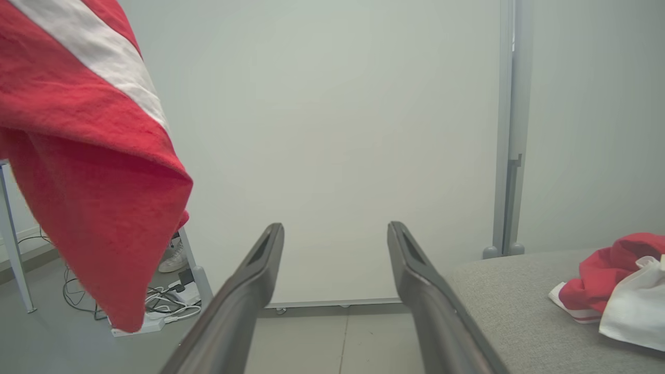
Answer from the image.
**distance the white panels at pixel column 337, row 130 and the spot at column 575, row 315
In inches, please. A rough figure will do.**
22 in

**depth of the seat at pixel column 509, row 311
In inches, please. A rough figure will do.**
13 in

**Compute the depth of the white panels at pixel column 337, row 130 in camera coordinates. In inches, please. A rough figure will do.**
27 in

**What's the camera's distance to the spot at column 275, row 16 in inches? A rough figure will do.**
24 in

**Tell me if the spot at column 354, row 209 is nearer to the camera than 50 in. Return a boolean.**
True

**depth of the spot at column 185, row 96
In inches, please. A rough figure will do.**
27 in

